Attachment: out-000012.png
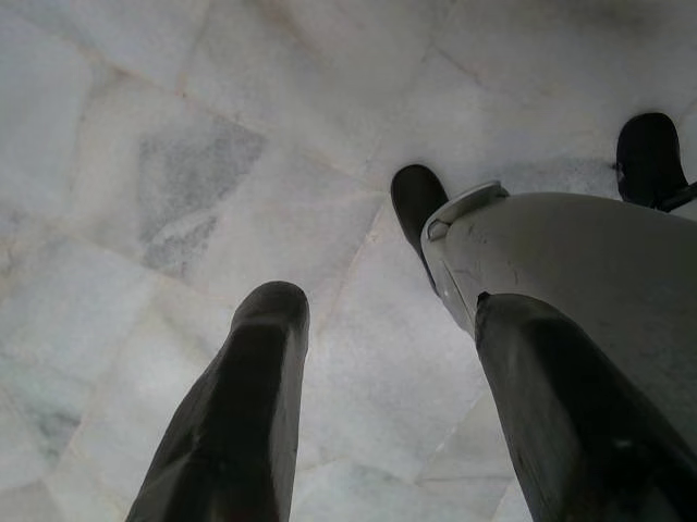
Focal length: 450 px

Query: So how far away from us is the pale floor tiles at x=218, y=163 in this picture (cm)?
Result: 61.4 centimetres
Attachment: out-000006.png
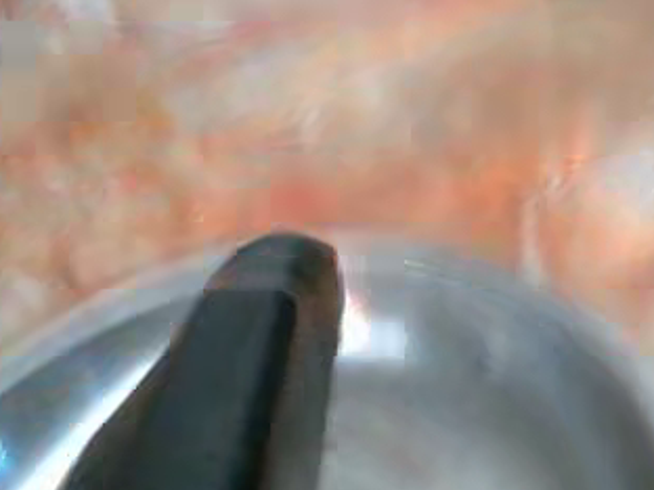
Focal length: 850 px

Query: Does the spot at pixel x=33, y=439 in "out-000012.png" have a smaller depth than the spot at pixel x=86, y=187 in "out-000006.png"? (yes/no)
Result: no
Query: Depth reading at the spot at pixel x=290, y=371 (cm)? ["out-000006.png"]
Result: 7.0 centimetres
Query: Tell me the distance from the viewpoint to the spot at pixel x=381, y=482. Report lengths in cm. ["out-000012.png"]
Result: 69.7 centimetres
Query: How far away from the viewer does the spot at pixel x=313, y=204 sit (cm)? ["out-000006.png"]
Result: 35.5 centimetres
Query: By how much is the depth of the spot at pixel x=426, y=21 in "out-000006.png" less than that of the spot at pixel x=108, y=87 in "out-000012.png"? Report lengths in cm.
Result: 9.0 centimetres
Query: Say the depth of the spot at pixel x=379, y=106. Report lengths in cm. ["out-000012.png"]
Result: 58.0 centimetres
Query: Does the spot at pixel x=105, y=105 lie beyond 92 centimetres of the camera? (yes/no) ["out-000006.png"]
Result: no
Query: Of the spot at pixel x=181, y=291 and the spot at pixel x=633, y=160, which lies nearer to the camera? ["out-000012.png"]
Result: the spot at pixel x=633, y=160
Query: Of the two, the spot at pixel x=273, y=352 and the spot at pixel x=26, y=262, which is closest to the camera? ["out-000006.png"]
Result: the spot at pixel x=273, y=352
